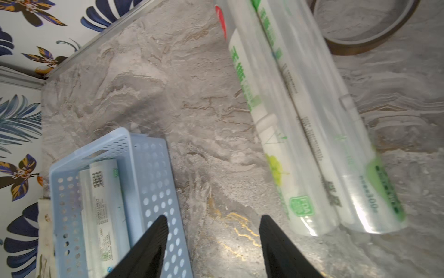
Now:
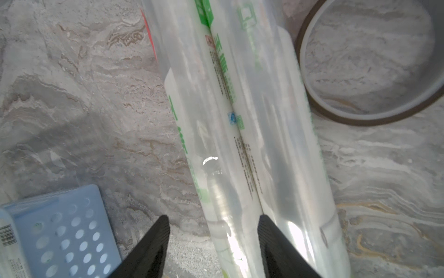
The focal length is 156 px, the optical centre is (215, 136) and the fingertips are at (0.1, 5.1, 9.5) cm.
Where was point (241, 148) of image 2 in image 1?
[279, 69]
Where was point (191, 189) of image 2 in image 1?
[239, 127]
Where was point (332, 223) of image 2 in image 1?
[348, 96]
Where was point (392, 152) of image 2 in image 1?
[390, 66]
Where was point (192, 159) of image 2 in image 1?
[247, 81]
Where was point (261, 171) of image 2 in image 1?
[295, 77]
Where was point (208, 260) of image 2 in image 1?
[254, 185]
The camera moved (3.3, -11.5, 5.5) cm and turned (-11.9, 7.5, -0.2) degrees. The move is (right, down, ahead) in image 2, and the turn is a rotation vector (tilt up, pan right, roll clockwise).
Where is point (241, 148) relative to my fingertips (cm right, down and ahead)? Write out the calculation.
Match in image 1: (279, 69)
Lens distortion: small, but non-square pixels can throw off triangulation
Depth ≈ 11.2 cm
Right of the camera = (x - centre x) · depth / focal length = (241 - 215) · 11.2 / 156 = 1.9 cm
Down from the camera = (y - centre y) · depth / focal length = (148 - 136) · 11.2 / 156 = 0.9 cm
Offset = (right, down, depth) - fingertips = (1.9, 0.9, 11.2) - (0.1, 5.1, 9.5) = (1.8, -4.2, 1.7) cm
Is that point where the fingertips would close? no
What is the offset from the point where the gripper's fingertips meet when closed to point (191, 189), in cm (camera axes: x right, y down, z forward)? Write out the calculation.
Match in image 1: (239, 127)
Lens distortion: small
With the camera's turn undone = (239, 127) rotated by (11.9, -7.5, 0.2) degrees = (219, 94)
Disparity in y = 94 - 189 = -95 px
Pixels from centre = 94 - 136 = -42 px
Depth = (focal length · move down - pixels from centre · move ahead) / disparity = (156 · (-11.5) - (-42) · 5.5) / (-95) = (-1794 - (-231)) / (-95) = -1563 / (-95) = 16.5 cm
Right of the camera ≈ -2.5 cm
Down from the camera ≈ 5.2 cm
Offset = (right, down, depth) - fingertips = (-2.5, 5.2, 16.5) - (0.1, 5.1, 9.5) = (-2.6, 0.1, 7.0) cm
Is that point where the fingertips would close? no
